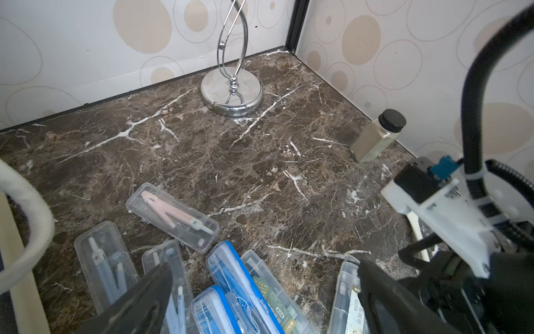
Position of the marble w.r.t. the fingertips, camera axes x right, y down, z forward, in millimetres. [6, -43, 262]
